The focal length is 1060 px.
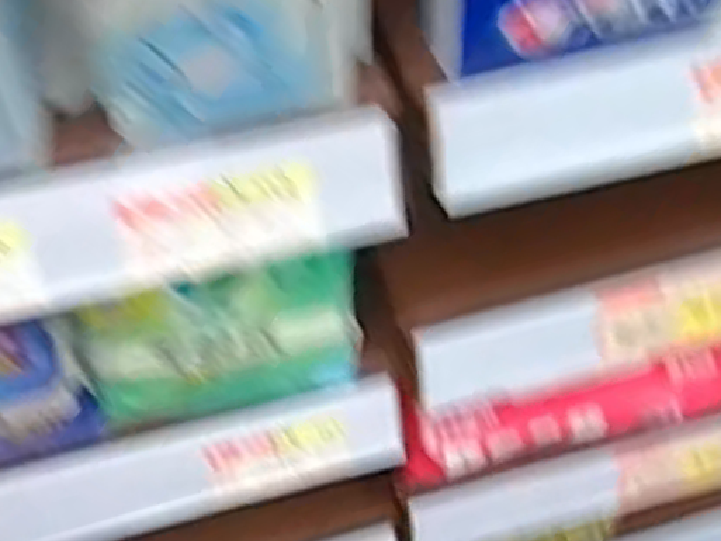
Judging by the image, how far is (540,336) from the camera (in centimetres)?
49.2

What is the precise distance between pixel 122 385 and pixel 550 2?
252 mm

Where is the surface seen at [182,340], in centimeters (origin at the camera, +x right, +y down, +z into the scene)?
(-7.3, 2.9, 44.2)

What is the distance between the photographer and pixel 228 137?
33.9 centimetres

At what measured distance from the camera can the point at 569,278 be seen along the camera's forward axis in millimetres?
488

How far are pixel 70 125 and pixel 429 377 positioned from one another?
20.3 cm

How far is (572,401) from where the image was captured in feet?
1.924

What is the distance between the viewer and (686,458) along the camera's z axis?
2.162ft

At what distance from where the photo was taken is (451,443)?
1.903 ft

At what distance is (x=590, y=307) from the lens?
1.613 ft

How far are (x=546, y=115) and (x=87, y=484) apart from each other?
0.266 meters

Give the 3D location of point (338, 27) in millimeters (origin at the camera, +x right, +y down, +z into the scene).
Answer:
(-7, -77, 332)

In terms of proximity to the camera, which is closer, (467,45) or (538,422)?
(467,45)

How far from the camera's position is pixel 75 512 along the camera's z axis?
0.489 metres

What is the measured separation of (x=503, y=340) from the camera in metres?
0.488

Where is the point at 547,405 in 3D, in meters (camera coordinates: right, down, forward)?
(0.103, 0.074, 0.583)

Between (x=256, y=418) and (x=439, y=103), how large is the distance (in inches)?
7.64

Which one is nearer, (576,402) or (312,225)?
(312,225)

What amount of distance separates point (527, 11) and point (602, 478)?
37.8 cm

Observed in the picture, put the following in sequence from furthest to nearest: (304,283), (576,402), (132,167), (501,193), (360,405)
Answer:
(576,402) > (360,405) > (304,283) > (501,193) > (132,167)

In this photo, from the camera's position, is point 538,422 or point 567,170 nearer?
point 567,170

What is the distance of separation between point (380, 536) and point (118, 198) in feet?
1.193

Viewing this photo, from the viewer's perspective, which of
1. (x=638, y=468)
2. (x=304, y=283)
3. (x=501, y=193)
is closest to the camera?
(x=501, y=193)
